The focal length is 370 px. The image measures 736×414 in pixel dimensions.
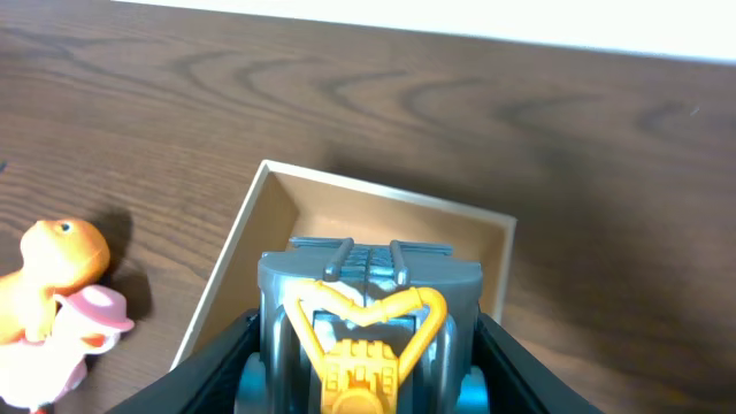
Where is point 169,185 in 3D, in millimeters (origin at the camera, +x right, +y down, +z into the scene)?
(-215, -22, 409)

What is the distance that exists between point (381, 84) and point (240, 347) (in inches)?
15.69

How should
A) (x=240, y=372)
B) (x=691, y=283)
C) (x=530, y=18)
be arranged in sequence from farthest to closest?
(x=530, y=18), (x=691, y=283), (x=240, y=372)

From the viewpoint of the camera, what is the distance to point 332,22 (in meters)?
0.478

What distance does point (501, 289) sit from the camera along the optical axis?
23.4cm

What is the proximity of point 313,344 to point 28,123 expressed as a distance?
1.928 ft

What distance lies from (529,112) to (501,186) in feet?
0.315

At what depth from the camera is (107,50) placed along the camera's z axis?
0.503 metres

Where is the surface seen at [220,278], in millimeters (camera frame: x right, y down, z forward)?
(-98, 50, 254)

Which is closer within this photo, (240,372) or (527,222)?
(240,372)

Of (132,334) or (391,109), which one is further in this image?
(391,109)

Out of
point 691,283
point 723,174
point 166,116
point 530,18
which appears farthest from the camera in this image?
point 166,116

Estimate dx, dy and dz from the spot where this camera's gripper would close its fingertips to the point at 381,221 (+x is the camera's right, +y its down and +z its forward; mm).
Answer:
(15, -21, 232)

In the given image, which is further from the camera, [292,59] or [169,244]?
[292,59]

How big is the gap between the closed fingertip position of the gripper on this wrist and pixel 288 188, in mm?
238

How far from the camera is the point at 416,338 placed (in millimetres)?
70

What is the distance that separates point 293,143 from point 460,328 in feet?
1.194

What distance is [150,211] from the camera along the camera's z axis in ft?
1.310

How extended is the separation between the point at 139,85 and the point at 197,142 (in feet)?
0.428

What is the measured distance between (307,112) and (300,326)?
15.10 inches

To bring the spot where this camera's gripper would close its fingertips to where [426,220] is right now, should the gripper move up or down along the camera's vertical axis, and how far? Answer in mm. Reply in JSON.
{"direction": "up", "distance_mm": 23}

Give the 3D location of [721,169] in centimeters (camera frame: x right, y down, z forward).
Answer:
(33.3, -3.3, 34.5)

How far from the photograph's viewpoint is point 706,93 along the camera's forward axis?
377 millimetres

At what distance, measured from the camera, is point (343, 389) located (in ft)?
0.219

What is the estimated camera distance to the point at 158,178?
0.414 metres

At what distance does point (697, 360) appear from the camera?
28.8 cm

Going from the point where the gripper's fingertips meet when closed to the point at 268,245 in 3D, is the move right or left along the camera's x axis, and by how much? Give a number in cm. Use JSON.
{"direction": "left", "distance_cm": 8.1}
